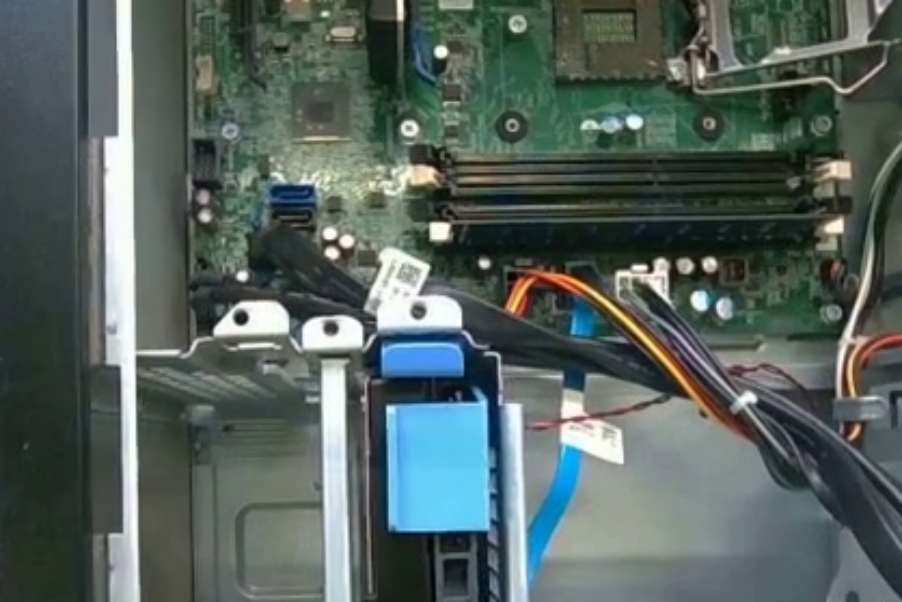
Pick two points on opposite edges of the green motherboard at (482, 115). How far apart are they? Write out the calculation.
Physical size ≈ 24.2 cm
Edge pixels: (193, 115), (834, 115)
Size in the image = 834 - 193 = 641 px
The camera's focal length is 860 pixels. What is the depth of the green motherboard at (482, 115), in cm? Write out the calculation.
Distance = focal length × physical size / size in the image = 860 × 24.2 / 641 = 32.5 cm
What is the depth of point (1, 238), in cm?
15.6
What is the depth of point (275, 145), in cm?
31.6
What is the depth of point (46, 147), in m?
0.157
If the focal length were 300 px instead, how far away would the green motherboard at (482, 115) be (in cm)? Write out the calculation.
Distance = focal length × physical size / size in the image = 300 × 24.2 / 641 = 11.3 cm
